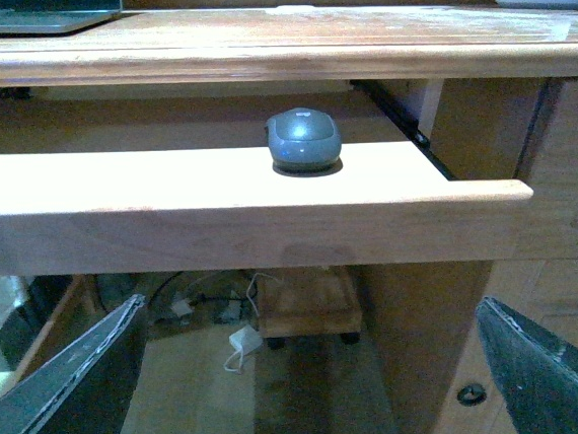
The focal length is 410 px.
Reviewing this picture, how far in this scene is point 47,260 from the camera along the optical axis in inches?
9.51

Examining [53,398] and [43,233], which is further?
[43,233]

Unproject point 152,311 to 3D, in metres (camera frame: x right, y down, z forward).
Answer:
(-0.347, 0.242, 1.013)

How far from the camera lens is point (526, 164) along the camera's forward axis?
0.400 metres

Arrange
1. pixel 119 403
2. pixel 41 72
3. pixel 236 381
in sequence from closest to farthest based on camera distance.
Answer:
pixel 119 403 < pixel 41 72 < pixel 236 381

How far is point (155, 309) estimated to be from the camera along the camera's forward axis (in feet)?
3.336

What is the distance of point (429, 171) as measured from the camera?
0.286m

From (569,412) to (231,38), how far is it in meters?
0.367

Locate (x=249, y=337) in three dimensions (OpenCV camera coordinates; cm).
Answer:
(-9.3, 28.6, 95.4)

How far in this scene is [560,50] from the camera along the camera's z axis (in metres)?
0.335

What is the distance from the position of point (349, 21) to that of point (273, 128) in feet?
0.926

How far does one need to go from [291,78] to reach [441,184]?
0.152 meters

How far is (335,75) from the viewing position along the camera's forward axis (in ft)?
1.109

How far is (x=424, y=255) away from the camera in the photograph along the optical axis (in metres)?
0.267

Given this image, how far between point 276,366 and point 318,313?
155 millimetres

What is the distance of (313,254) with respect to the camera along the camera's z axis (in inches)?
10.25

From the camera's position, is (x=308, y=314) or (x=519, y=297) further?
(x=308, y=314)

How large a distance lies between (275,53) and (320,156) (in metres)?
0.107

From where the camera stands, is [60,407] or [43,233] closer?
[60,407]

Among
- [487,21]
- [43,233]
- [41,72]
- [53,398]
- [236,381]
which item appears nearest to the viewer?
[53,398]

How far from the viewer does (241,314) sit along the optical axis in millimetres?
1009

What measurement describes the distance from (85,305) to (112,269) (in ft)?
2.884

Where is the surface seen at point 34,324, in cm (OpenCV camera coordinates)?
(-58.5, 24.9, 90.1)
